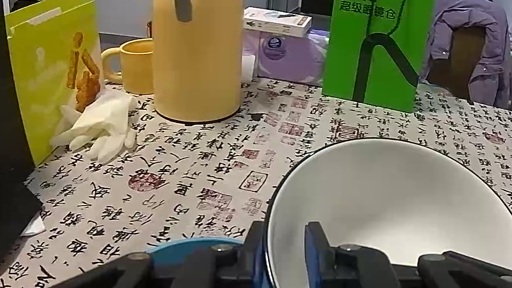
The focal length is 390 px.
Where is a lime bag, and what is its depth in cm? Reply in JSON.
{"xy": [53, 61], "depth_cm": 44.3}
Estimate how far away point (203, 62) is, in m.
0.534
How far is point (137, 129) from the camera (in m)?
0.545
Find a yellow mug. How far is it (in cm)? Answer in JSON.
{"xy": [133, 66], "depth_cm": 63.0}
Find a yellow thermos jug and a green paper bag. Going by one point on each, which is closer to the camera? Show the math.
Yellow thermos jug: pixel (195, 24), depth ≈ 50.1 cm
Green paper bag: pixel (380, 30), depth ≈ 63.9 cm
Compare the depths: 50.1 < 63.9
Closer to the camera: yellow thermos jug
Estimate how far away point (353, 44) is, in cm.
66.3
